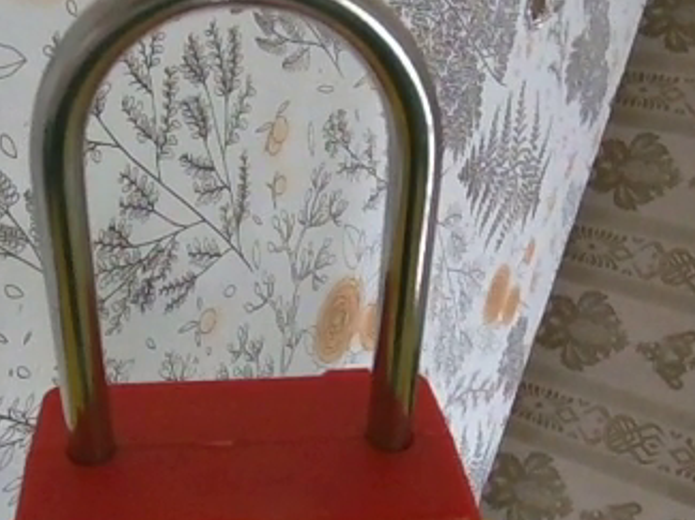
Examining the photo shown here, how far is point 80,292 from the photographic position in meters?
0.069

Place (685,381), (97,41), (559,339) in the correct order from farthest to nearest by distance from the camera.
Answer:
1. (559,339)
2. (685,381)
3. (97,41)

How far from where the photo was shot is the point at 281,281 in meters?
0.313

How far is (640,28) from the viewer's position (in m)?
0.762

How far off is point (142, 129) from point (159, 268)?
1.76 inches

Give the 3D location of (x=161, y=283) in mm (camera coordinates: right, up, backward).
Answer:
(-57, -7, -250)

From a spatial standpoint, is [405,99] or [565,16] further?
[565,16]

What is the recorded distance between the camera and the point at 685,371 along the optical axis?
2.249 ft

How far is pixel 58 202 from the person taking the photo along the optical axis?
0.066 meters

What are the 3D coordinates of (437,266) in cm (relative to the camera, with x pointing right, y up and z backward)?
(4.6, -0.3, -45.1)

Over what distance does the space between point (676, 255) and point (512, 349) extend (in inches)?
7.03

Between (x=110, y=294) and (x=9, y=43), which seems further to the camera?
(x=110, y=294)

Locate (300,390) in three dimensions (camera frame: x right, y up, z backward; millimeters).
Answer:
(-5, -13, -83)

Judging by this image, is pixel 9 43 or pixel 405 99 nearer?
pixel 405 99

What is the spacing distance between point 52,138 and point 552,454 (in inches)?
27.24

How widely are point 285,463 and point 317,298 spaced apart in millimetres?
268

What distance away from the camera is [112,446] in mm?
74

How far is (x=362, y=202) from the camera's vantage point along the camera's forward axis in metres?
0.354

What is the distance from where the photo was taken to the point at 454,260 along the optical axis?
470 millimetres

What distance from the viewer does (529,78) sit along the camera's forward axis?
0.497 m

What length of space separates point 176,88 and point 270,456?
0.177 m

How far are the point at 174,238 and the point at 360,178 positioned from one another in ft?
0.378

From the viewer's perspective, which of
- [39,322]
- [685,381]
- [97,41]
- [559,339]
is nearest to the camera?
[97,41]
